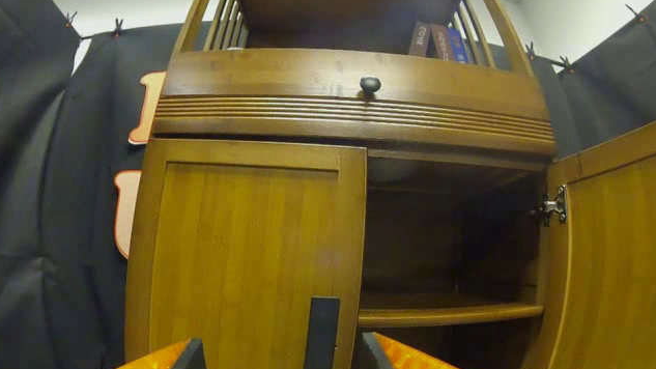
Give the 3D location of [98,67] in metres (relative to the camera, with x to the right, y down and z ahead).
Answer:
(-0.887, -0.541, 1.009)

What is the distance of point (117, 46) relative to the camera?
1049 millimetres

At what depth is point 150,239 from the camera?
1.205 feet

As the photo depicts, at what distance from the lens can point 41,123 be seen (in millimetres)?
822

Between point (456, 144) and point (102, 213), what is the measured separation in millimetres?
1054

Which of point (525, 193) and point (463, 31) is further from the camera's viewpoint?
point (463, 31)

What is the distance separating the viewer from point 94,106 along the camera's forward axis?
0.97 metres

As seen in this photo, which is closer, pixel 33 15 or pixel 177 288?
pixel 177 288

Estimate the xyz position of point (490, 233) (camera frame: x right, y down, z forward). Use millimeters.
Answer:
(340, 112, 623)

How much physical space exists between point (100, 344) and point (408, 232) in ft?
3.63

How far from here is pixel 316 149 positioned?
0.40m

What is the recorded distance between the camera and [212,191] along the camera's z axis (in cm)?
38.8

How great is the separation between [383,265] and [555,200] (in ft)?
1.50

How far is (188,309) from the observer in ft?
1.16

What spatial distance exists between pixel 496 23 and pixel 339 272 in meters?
0.61

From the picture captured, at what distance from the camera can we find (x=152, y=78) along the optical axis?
98.4 centimetres

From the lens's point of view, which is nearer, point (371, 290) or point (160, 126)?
point (160, 126)

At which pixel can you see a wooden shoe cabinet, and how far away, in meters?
(348,114), 0.418 meters
